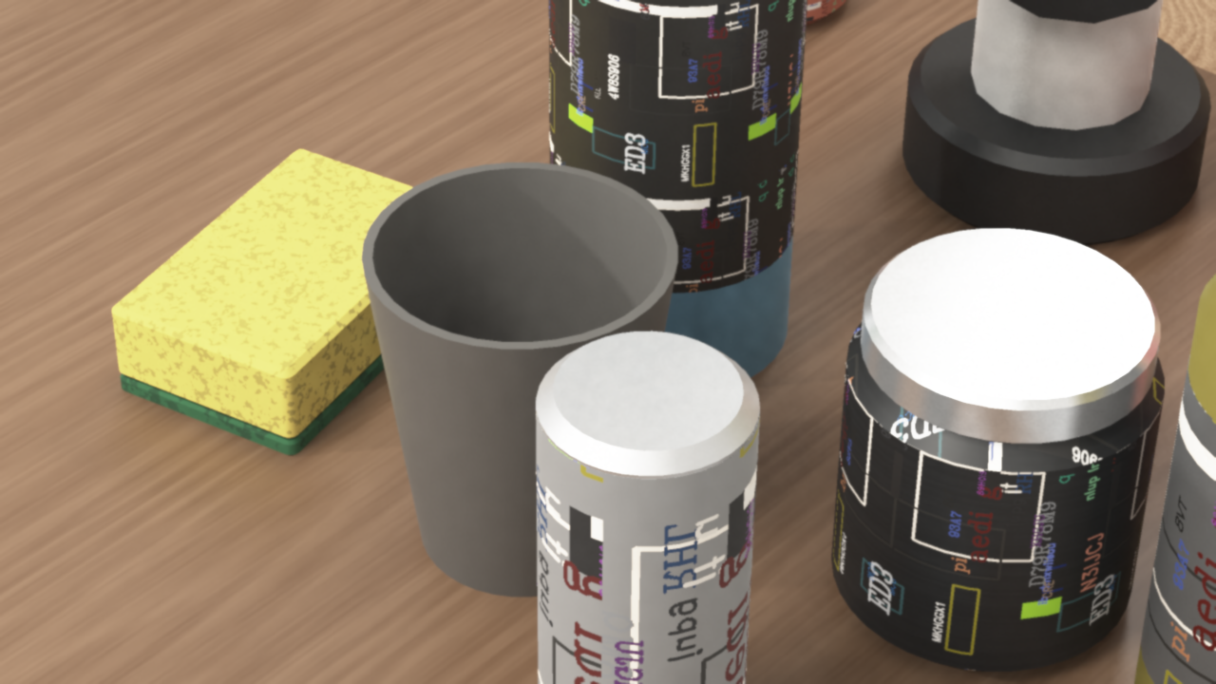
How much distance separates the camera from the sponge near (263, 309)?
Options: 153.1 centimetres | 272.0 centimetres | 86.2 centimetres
86.2 centimetres
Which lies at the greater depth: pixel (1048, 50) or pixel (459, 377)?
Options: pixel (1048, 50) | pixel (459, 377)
pixel (1048, 50)
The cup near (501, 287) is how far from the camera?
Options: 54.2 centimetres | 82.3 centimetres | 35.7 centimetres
82.3 centimetres
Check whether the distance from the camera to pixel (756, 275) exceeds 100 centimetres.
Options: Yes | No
No
